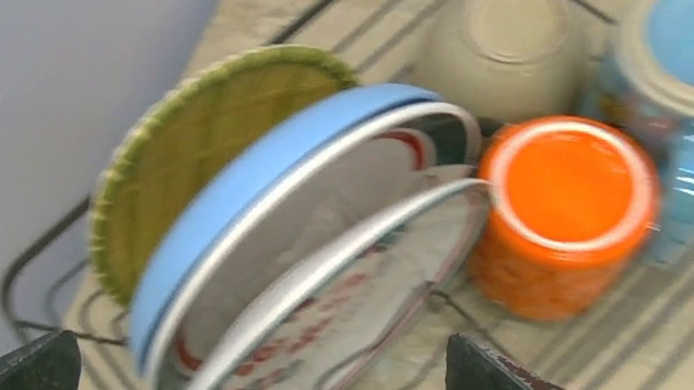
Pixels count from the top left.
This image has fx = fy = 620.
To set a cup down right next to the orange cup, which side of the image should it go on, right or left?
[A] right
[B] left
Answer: A
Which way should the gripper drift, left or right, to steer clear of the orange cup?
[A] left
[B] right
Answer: A
